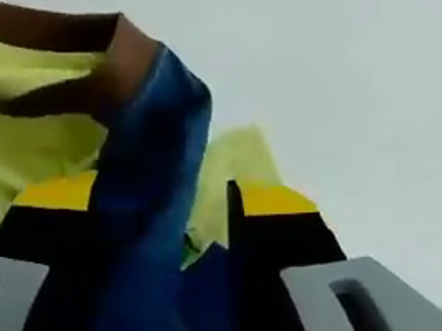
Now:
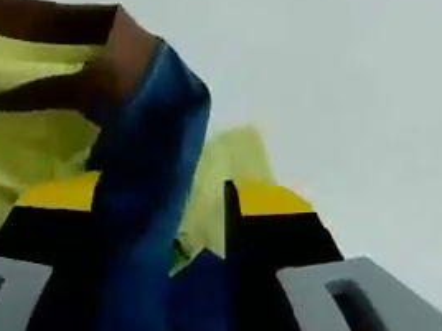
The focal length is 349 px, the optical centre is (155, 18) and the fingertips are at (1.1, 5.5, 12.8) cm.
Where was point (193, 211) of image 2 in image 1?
[200, 209]
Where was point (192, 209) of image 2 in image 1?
[198, 207]
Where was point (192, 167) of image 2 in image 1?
[196, 166]
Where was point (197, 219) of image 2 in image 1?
[204, 216]
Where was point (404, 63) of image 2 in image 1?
[400, 58]
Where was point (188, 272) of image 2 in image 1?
[200, 266]
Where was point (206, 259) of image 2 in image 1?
[216, 253]
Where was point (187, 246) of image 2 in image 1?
[196, 240]
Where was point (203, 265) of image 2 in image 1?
[213, 259]
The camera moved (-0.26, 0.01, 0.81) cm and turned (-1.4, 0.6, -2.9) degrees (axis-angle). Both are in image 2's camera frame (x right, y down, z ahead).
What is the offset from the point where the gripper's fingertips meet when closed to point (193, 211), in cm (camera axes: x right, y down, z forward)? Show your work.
Same point in image 1: (200, 209)
Lens distortion: too large to triangulate
Depth by eye ≈ 16.3 cm
Right of the camera ≈ 2.0 cm
Down from the camera ≈ 10.2 cm
Offset = (right, down, depth) − fingertips = (2.0, 10.2, 16.3) − (1.1, 5.5, 12.8) = (0.9, 4.7, 3.5) cm
If I closed now, would that point be between the fingertips? no
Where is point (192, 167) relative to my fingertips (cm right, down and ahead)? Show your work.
Same point in image 1: (196, 166)
Lens distortion: too large to triangulate
Depth by eye ≈ 12.7 cm
Right of the camera ≈ 1.4 cm
Down from the camera ≈ 5.8 cm
Offset = (right, down, depth) − fingertips = (1.4, 5.8, 12.7) − (1.1, 5.5, 12.8) = (0.3, 0.3, -0.1) cm
If I closed now, would that point be between the fingertips? yes
